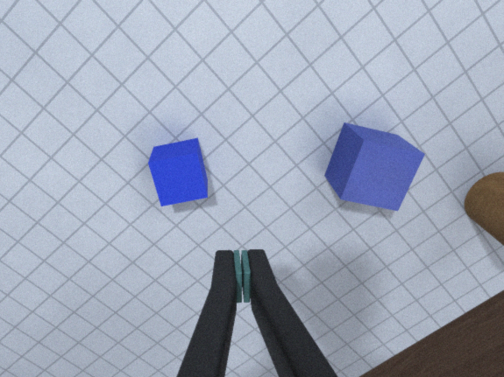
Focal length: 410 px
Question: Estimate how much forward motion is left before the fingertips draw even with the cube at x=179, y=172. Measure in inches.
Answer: 4.2 in

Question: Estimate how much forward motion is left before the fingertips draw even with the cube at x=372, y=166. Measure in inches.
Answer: 3.9 in

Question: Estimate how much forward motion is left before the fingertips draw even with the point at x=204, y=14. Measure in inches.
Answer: 5.4 in

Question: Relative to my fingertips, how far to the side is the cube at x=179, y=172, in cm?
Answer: left: 3.2 cm

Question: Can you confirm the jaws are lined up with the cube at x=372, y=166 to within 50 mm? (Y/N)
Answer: N

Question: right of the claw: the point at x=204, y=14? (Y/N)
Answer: N

